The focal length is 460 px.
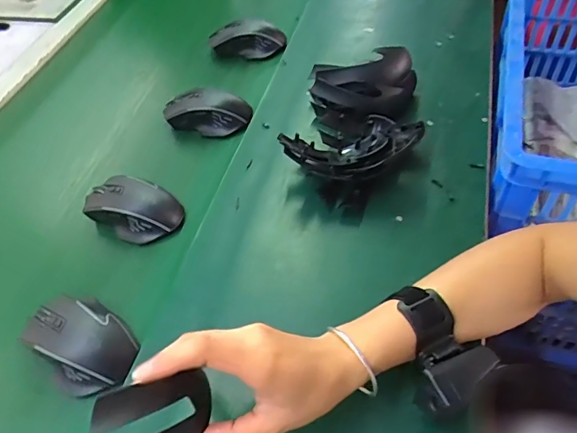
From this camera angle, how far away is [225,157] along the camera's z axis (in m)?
0.627

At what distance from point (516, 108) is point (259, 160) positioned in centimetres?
29.3

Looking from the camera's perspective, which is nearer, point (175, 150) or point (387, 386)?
point (387, 386)

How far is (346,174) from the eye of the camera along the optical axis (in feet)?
1.599

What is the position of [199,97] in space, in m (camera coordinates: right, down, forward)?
(-0.118, -0.158, 0.612)

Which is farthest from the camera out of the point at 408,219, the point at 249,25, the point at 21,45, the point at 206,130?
the point at 21,45

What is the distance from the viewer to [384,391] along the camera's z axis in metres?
0.378

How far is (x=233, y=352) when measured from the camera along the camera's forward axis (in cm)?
28.0

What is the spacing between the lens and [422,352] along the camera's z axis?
357mm

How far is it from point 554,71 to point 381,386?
0.708 meters

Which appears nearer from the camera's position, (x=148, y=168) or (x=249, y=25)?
(x=148, y=168)

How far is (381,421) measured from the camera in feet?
1.220

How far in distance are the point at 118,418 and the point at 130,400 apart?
0.038 feet

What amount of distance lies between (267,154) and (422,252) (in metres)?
0.217

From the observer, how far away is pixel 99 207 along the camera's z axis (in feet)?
1.659

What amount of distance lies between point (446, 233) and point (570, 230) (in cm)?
12.6

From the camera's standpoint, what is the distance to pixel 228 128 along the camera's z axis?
60.3 cm

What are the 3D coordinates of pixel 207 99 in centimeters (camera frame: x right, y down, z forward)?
(-10.7, -15.5, 61.0)

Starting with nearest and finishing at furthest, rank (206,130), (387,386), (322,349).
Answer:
(322,349), (387,386), (206,130)

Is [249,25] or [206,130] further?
[249,25]

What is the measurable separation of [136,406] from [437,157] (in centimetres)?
40.7

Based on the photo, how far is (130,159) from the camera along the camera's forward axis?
57.0 cm

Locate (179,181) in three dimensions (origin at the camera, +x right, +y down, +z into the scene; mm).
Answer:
(-140, -45, 592)
